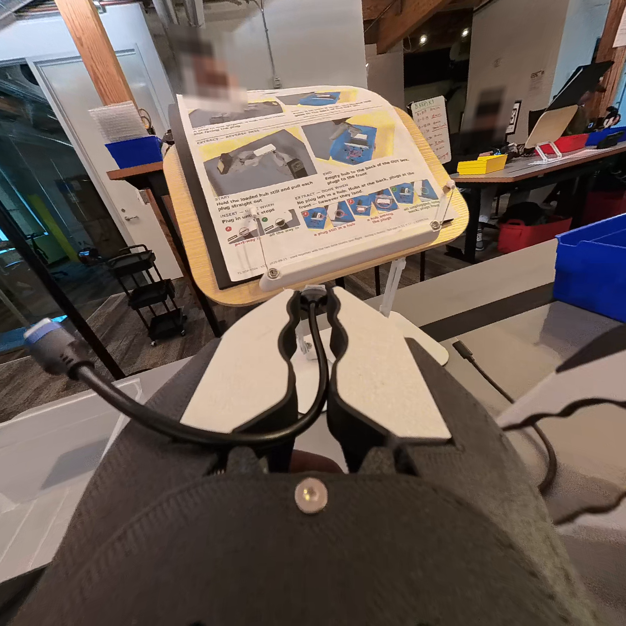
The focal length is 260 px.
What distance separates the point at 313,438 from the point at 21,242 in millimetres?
1632

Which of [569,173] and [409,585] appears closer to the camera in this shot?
[409,585]

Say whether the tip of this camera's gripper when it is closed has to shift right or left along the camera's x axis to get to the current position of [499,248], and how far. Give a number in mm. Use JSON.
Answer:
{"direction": "right", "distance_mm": 1746}

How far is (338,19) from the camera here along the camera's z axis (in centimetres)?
348.7

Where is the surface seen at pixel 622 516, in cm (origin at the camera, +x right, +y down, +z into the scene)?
(16.3, 10.8, 13.9)

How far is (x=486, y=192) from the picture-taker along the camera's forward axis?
7.532 ft

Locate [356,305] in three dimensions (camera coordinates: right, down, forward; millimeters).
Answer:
(18, -3, 111)

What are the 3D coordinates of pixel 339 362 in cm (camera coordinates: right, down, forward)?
(0.8, 1.6, 8.3)

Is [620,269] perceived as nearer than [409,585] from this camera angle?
No

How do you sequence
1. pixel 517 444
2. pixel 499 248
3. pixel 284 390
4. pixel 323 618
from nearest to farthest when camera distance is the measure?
pixel 323 618
pixel 284 390
pixel 517 444
pixel 499 248

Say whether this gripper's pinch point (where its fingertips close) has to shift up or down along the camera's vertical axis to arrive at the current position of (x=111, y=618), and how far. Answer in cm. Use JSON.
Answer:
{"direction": "down", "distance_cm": 5.3}

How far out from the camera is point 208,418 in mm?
67

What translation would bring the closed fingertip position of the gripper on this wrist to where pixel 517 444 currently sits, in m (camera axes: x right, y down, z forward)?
(0.193, 0.135, 0.106)

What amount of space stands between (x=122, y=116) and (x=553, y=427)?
162.8 centimetres

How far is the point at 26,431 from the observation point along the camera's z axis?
0.268 metres

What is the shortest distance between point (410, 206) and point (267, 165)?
0.591 ft

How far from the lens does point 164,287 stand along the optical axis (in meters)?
2.135

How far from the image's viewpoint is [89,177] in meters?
2.971

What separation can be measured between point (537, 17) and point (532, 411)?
7.781 metres

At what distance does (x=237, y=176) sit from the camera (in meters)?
0.310

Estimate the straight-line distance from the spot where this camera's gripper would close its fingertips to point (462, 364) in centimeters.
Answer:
29.2

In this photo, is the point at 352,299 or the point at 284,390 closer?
the point at 284,390

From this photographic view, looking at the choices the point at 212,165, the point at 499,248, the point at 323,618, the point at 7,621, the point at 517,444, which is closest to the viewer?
the point at 323,618

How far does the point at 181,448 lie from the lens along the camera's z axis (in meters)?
0.061

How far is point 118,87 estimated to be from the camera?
1813 mm

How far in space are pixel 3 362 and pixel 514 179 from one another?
4585 mm

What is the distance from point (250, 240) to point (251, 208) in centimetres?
3.9
